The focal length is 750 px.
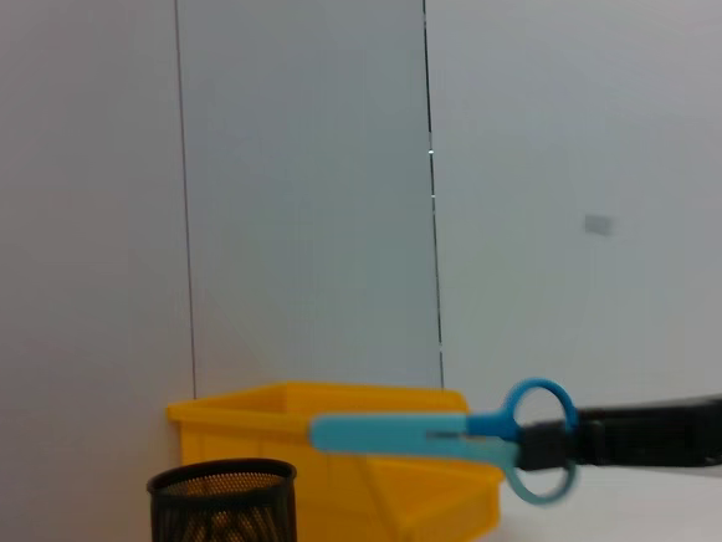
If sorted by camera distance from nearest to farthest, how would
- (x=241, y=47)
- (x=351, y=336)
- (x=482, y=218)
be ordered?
(x=241, y=47)
(x=351, y=336)
(x=482, y=218)

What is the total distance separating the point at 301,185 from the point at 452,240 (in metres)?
0.266

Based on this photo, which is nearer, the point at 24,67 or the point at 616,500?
the point at 24,67

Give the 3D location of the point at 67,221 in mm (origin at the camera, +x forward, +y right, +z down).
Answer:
(524, -202, -34)

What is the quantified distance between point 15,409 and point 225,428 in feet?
0.468

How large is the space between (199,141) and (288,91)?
13.3cm

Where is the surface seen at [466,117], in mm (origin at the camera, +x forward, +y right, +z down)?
(922, 128, -187)

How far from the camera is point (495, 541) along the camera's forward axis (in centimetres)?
60.8

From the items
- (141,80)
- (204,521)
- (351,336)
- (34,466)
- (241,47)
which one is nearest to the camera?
(204,521)

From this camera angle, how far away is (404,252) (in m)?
0.887

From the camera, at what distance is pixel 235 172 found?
2.170 feet

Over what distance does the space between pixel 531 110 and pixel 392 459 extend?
461mm

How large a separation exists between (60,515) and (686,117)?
0.690 meters

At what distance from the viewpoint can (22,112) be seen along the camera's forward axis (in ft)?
1.643

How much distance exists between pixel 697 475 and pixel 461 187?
0.408 m

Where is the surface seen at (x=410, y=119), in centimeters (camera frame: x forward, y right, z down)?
(91.0, 6.0, -18.2)

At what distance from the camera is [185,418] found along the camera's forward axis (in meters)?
0.581

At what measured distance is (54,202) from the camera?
0.516 m

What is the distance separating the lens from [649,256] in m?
0.818

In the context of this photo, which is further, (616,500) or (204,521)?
(616,500)

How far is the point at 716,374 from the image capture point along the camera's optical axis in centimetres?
78.4

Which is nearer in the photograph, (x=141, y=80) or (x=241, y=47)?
(x=141, y=80)

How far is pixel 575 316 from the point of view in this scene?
85.7cm
